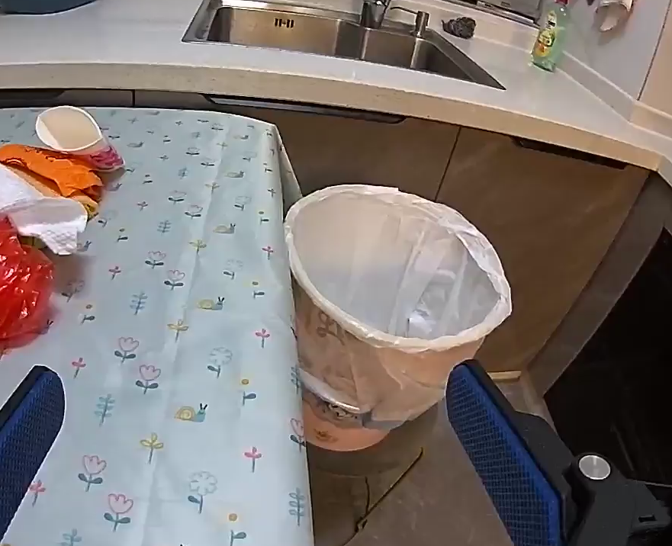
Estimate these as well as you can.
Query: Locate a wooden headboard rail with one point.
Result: No wooden headboard rail in view, so I can't say.
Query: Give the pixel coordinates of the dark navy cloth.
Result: I can't tell, because I don't see any dark navy cloth.
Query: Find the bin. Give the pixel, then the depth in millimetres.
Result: 396,294, 645 mm
